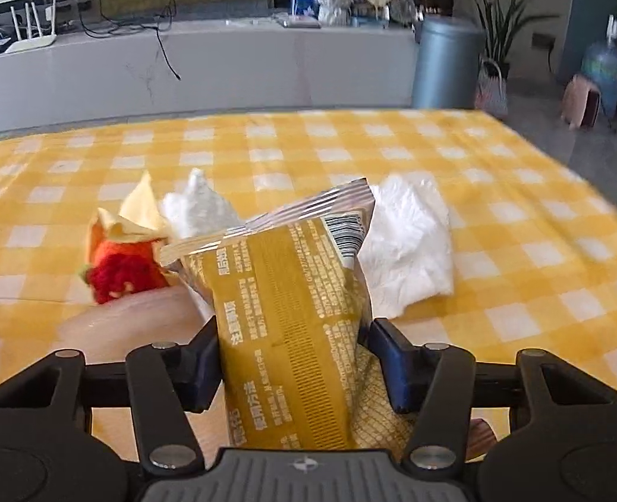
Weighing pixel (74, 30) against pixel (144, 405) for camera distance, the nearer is pixel (144, 405).
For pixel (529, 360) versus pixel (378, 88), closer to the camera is pixel (529, 360).
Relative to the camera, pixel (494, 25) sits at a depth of one hundred sixty centimetres.
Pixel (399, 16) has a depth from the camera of one hundred fifty-one centimetres.
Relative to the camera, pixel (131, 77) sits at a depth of one hundred thirty-one centimetres.
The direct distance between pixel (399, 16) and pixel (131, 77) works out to one hundred two centimetres.
